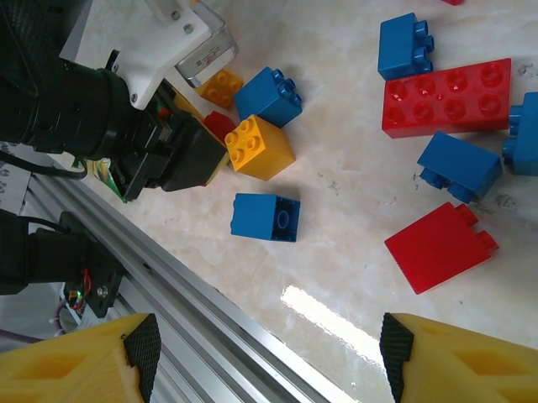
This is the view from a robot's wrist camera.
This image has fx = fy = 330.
### After turning the picture upside down, would the blue block at 267,217 end up nearer the bottom edge than the blue brick at 270,96?
No.

### Turn the image upside down: which of the blue block at 267,217 or the blue brick at 270,96 would now appear lower?
The blue brick.

